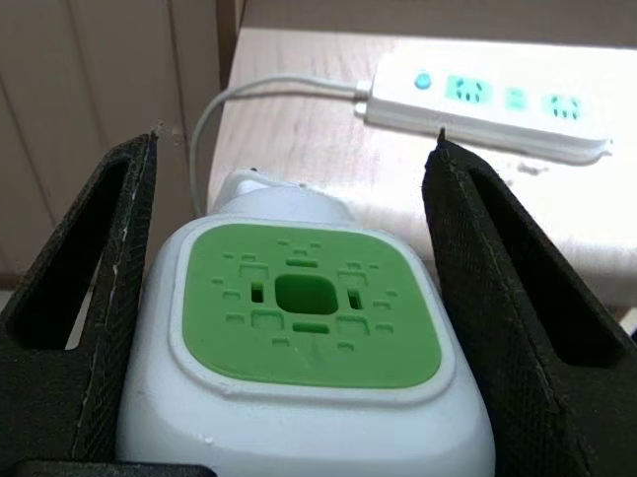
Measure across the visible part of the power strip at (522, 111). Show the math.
Real span ≈ 15.8 cm
Edges: (372, 82), (604, 127)
Span in the image = √((604 − 372)² + (127 − 82)²) = 236 px
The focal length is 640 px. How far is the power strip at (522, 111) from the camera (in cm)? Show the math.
Distance from the camera = focal length × real span / span in the image = 640 × 15.8 / 236 = 42.8 cm
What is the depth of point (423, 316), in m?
0.090
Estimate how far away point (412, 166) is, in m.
0.451
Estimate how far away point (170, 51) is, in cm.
79.8
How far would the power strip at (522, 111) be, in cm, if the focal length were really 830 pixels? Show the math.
Distance from the camera = focal length × real span / span in the image = 830 × 15.8 / 236 = 55.6 cm
